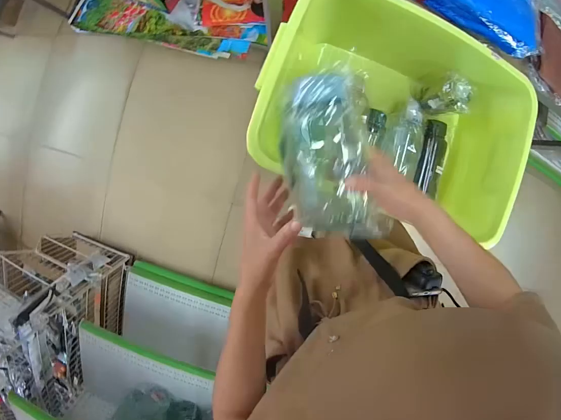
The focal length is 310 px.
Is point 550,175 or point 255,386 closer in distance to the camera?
point 255,386

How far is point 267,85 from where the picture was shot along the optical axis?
48.4 centimetres

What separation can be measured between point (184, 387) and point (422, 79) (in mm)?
1155

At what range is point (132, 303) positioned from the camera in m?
1.170

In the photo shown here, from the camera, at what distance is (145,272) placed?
1.188 m

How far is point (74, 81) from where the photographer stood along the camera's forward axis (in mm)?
1191

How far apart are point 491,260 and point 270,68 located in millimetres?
436

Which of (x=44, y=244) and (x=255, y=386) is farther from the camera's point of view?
(x=44, y=244)

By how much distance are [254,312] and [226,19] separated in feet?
3.228

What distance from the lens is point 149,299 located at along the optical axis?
1173 millimetres

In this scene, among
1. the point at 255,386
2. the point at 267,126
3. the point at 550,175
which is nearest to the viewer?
the point at 255,386

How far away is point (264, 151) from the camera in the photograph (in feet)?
1.662

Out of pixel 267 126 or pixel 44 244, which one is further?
pixel 44 244

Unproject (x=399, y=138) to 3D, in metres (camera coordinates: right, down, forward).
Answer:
(0.299, -0.180, 0.732)

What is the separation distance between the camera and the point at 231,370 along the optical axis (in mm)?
366

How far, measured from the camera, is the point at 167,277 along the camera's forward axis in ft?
4.102

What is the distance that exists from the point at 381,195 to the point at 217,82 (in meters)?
1.041

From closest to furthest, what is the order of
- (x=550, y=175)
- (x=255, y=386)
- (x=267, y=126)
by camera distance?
1. (x=255, y=386)
2. (x=267, y=126)
3. (x=550, y=175)

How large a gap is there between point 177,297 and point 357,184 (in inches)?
41.28

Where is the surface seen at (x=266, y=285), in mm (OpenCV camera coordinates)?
(-18, 93, 380)

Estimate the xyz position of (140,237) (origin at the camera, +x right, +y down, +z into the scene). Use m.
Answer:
(-0.615, 0.121, 1.278)

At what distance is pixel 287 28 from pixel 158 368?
960 millimetres

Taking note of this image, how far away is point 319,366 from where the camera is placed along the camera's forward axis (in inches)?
11.14
